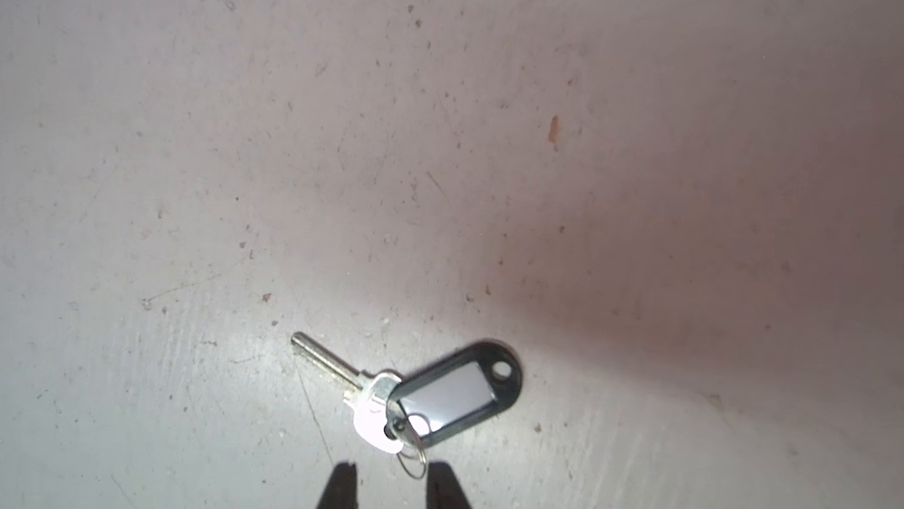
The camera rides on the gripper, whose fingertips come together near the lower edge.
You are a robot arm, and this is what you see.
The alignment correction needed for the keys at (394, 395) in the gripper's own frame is 1 mm to the right and 31 mm down.
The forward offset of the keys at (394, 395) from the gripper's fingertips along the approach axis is 56 mm.
